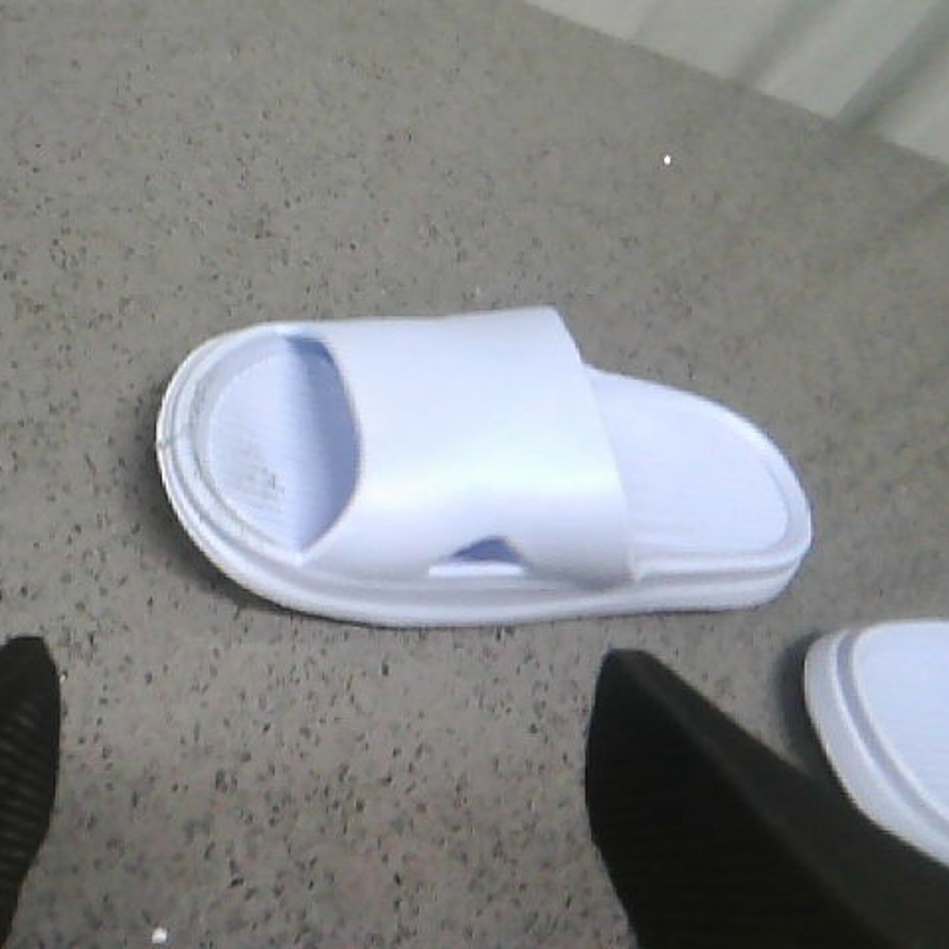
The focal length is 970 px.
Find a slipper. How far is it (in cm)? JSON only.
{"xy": [394, 473], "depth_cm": 26.0}
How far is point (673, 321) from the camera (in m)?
0.44
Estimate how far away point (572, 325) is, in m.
0.41
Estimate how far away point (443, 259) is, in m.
0.40
